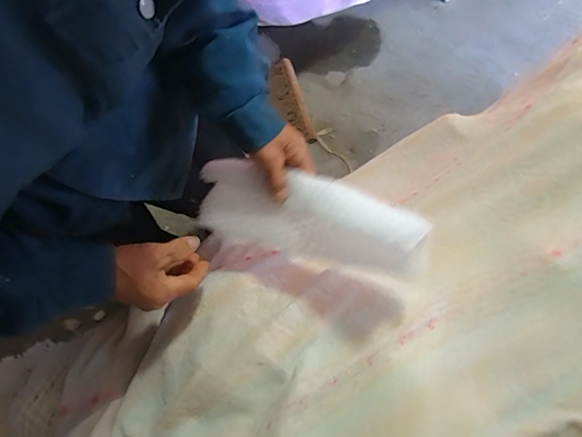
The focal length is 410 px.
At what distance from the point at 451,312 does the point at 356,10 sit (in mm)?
1454

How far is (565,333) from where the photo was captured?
0.46 m

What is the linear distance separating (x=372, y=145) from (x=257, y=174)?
0.95 metres

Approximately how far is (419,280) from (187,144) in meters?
0.36

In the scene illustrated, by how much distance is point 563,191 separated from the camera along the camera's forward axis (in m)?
0.55

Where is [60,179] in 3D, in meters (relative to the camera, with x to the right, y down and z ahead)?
(-0.223, -0.038, 0.408)

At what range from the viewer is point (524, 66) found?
4.777ft

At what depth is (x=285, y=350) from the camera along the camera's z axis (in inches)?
19.60

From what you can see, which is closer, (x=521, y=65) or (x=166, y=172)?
(x=166, y=172)

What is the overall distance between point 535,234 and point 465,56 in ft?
3.86

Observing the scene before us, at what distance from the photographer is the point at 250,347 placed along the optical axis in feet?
1.66

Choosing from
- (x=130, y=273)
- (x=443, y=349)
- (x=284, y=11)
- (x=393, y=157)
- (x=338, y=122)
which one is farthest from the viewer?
(x=338, y=122)

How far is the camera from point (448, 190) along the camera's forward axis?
0.66 meters

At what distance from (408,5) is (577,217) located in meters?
1.35

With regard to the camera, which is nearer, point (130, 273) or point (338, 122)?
point (130, 273)

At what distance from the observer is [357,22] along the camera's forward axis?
1.59 meters

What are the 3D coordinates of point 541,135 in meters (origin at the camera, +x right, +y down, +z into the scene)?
(0.374, -0.123, 0.600)

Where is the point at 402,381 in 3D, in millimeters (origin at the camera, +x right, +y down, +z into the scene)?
(124, 181, 453)

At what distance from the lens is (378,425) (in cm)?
43.0

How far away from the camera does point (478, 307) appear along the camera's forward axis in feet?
1.65

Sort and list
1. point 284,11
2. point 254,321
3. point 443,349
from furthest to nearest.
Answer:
point 284,11 → point 254,321 → point 443,349

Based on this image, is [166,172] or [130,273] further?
[166,172]

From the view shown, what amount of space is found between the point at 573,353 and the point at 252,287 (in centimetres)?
38.9
